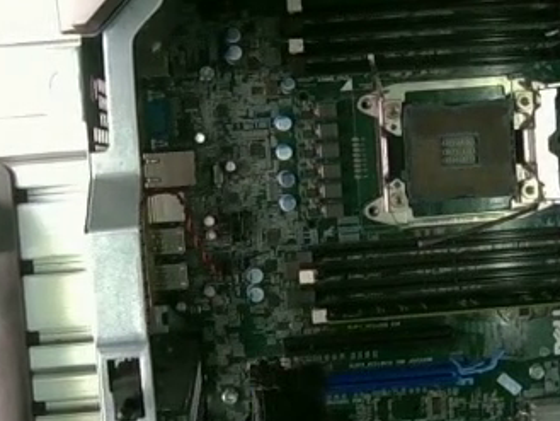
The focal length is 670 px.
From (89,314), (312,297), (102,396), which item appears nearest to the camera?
(102,396)

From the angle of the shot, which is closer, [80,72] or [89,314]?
[80,72]

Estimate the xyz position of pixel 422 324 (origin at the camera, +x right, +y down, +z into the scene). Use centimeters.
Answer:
(7.5, 6.0, 36.1)

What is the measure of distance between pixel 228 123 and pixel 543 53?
169 mm

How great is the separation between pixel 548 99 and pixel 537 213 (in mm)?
60

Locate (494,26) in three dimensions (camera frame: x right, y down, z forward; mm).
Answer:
(112, -96, 352)

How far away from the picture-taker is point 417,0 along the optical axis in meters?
0.350

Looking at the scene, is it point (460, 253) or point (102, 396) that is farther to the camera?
point (460, 253)

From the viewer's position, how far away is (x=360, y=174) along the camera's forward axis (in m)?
0.354

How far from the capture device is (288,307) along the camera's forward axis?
35.6 cm

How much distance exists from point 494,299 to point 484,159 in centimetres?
7.3

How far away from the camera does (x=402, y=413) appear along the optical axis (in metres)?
0.363

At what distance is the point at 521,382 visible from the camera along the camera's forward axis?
0.367 meters

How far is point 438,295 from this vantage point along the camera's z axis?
0.359 meters

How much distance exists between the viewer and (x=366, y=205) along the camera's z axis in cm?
35.5

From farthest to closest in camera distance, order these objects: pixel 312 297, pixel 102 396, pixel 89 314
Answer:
1. pixel 89 314
2. pixel 312 297
3. pixel 102 396

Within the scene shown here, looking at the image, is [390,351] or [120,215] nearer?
[120,215]

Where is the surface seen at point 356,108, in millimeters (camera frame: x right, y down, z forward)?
(40, -53, 352)

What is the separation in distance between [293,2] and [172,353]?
179mm

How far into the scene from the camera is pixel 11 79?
0.358m

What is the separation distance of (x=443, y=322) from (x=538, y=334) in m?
0.052

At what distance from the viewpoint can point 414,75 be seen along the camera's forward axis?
35.2cm

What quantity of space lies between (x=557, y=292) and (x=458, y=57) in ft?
0.434
